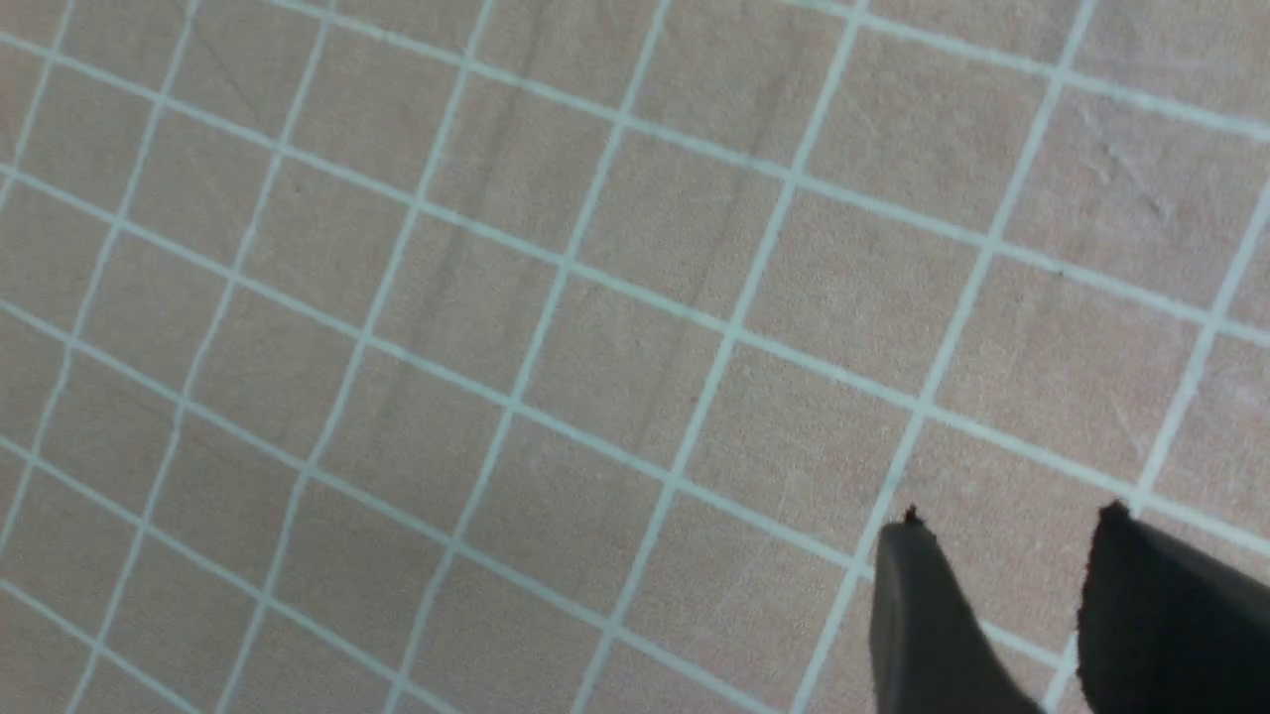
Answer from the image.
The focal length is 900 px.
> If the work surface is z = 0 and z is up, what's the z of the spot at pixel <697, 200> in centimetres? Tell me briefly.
Its height is 0.0 cm.
